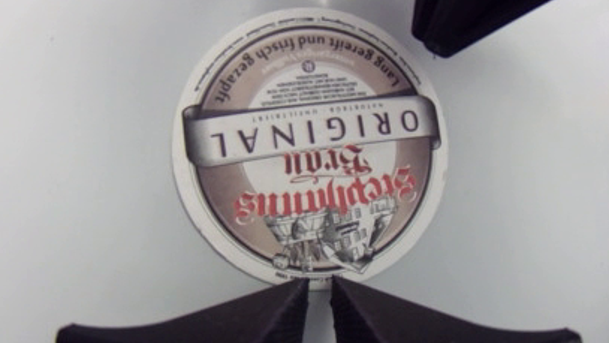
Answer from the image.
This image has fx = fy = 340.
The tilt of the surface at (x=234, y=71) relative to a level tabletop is 0°.
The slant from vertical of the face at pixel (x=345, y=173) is 90°.
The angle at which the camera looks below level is 77°.
